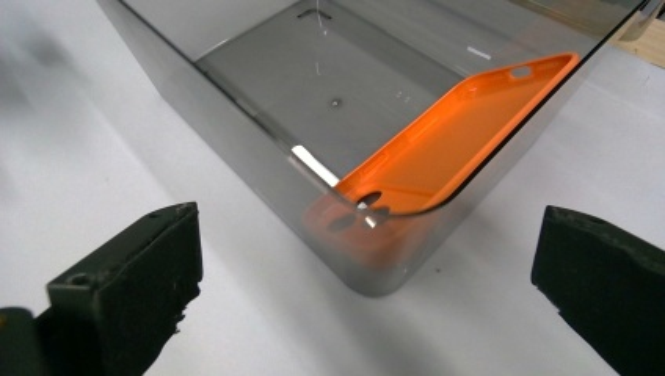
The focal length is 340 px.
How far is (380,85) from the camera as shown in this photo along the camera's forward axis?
242 mm

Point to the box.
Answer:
[236, 133]

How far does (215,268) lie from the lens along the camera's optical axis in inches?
7.17

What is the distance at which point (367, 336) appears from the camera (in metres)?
0.162

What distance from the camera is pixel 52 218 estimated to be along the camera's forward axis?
20.2 cm

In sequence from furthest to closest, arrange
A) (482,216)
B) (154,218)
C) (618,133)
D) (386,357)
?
(618,133) → (482,216) → (386,357) → (154,218)

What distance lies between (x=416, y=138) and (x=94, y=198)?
0.663 feet

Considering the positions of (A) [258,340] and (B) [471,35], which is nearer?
(A) [258,340]

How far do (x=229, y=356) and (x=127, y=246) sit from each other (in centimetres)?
11.7

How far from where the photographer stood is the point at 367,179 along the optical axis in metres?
0.198

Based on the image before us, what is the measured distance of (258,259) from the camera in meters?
0.184

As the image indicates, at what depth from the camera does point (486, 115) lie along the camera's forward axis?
0.629 feet

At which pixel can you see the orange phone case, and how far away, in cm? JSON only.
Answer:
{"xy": [450, 144], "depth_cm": 18.7}

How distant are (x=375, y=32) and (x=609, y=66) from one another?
0.172 metres

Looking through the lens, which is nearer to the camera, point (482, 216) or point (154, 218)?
point (154, 218)

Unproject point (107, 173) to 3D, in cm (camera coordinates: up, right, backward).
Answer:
(1.0, -14.4, -21.7)

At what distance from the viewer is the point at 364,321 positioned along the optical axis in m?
0.166

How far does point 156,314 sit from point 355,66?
0.224 metres

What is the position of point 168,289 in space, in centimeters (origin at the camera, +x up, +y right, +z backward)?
(-2.2, -3.6, -7.4)
